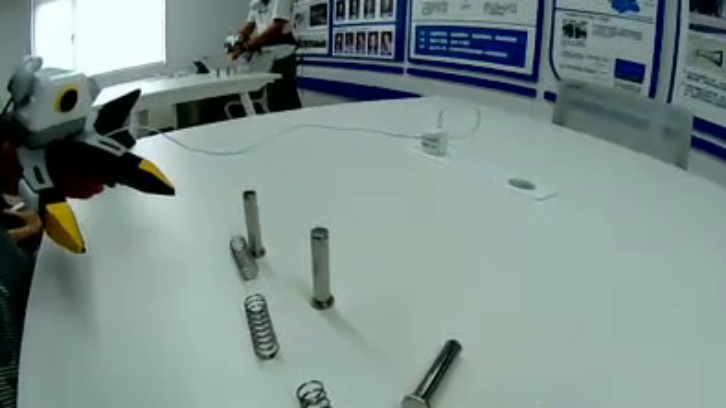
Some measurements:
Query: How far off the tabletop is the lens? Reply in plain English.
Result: The camera is 17.5 cm above the tabletop.
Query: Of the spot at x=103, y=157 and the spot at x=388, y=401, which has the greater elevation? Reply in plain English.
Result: Of the spot at x=103, y=157 and the spot at x=388, y=401, the spot at x=103, y=157 is higher.
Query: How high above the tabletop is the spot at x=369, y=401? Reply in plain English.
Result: Measured up from the tabletop, the spot at x=369, y=401 is at 0.0 cm.
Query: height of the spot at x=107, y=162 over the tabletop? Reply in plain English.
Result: The spot at x=107, y=162 is 8.4 cm above the tabletop.
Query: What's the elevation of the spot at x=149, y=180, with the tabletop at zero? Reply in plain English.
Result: Measured up from the tabletop, the spot at x=149, y=180 is at 6.1 cm.
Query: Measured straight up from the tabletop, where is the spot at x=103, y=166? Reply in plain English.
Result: Measured up from the tabletop, the spot at x=103, y=166 is at 8.0 cm.
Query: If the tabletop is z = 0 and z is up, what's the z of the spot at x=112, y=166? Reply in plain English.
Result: Relative to the tabletop, the height of the spot at x=112, y=166 is 7.9 cm.
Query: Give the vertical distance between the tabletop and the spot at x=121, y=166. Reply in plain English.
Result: Relative to the tabletop, the height of the spot at x=121, y=166 is 7.7 cm.
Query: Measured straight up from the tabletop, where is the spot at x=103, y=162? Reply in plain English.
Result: Relative to the tabletop, the height of the spot at x=103, y=162 is 8.5 cm.
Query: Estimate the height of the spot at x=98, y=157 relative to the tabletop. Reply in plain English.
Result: Relative to the tabletop, the height of the spot at x=98, y=157 is 9.0 cm.
